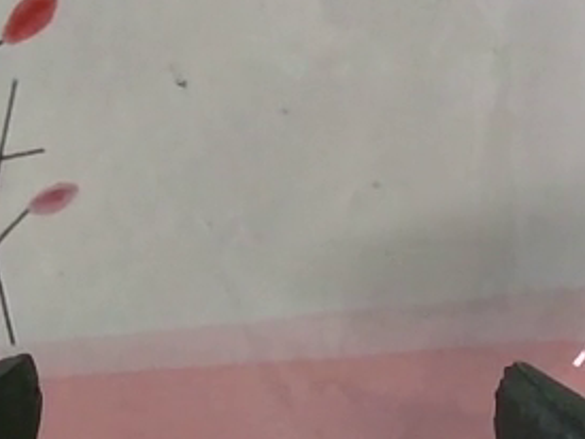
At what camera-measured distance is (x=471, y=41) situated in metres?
0.17

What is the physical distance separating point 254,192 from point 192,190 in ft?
0.04

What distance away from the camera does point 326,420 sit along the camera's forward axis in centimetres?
19.2

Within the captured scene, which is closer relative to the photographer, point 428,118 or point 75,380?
point 428,118

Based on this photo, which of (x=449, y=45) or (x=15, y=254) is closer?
(x=449, y=45)

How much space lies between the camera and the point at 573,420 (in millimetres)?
109

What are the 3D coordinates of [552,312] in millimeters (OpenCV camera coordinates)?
(55, 20, 178)

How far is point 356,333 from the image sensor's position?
0.611ft

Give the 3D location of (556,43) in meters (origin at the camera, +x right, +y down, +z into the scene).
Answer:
(0.051, -0.034, 0.165)

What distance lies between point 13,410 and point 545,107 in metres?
0.12

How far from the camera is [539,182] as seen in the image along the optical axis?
0.17 meters

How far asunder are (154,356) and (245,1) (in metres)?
0.08

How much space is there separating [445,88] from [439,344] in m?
0.06

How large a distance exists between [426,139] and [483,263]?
0.03 meters

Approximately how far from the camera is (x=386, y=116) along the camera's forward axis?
175mm

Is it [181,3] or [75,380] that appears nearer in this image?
[181,3]

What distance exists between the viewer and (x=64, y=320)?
0.638 feet

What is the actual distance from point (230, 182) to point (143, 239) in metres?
0.02

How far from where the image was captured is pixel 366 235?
18.1 cm

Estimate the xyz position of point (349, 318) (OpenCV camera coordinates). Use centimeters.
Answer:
(1.3, 2.2, 18.6)

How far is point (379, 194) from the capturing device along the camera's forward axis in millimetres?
179
